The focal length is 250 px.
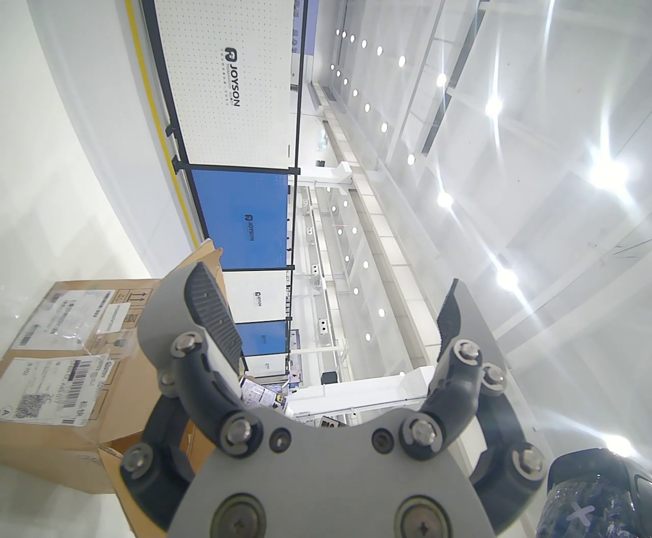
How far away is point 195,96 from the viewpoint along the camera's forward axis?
1881mm

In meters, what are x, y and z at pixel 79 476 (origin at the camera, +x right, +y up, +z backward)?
(-0.301, -0.245, -0.253)

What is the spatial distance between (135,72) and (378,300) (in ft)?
20.505

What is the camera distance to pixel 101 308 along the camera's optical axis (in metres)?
0.323

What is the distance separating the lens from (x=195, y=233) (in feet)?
8.898

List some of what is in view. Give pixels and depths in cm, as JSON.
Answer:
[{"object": "box", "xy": [77, 357], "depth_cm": 27.1}]

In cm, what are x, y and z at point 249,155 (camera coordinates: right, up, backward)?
(-80.5, 108.4, -229.0)

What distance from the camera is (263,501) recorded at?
0.047 metres

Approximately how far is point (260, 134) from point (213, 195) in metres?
0.820

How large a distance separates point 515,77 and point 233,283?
219.46 inches

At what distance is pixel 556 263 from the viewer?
362.8 cm

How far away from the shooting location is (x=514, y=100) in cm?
380.4

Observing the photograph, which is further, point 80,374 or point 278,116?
point 278,116

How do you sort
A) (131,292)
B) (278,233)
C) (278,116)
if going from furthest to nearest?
(278,233)
(278,116)
(131,292)

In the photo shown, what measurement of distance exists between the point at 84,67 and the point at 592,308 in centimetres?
564.0

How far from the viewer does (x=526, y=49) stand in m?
3.428

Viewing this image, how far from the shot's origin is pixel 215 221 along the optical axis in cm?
274.6

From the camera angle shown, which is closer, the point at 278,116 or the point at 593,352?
the point at 278,116
